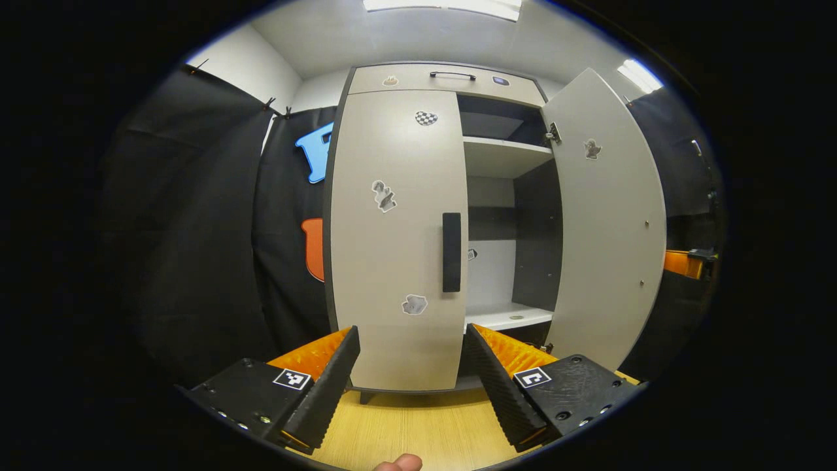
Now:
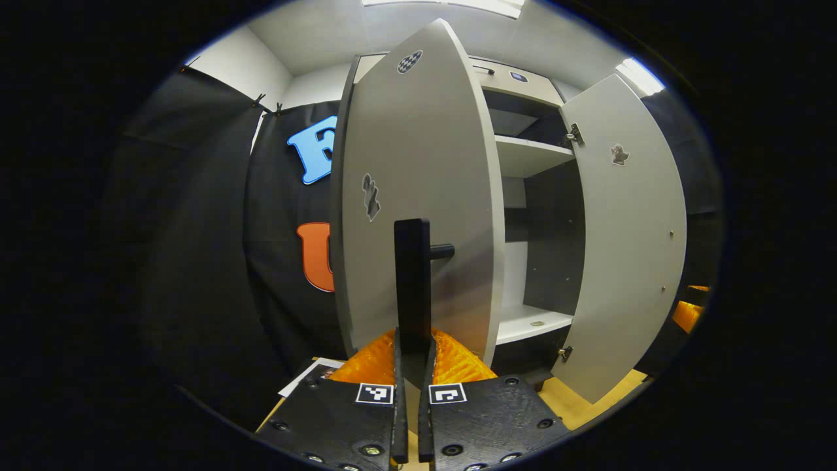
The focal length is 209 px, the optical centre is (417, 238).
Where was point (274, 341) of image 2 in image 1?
[274, 329]
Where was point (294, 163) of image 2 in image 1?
[301, 164]
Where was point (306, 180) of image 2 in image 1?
[311, 180]
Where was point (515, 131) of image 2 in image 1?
[505, 134]
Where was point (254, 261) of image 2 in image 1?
[261, 252]
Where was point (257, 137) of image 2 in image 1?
[267, 138]
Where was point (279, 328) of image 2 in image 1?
[279, 316]
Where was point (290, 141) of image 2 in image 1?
[298, 143]
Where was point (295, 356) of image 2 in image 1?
[291, 343]
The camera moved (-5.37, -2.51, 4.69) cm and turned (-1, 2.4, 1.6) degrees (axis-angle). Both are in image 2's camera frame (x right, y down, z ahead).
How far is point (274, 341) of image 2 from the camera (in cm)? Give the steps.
Match in image 1: (274, 329)
Lens distortion: too large to triangulate
Depth ≈ 61.8 cm
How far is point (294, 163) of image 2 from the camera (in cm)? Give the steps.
Match in image 1: (301, 164)
Lens distortion: too large to triangulate
Depth ≈ 69.8 cm
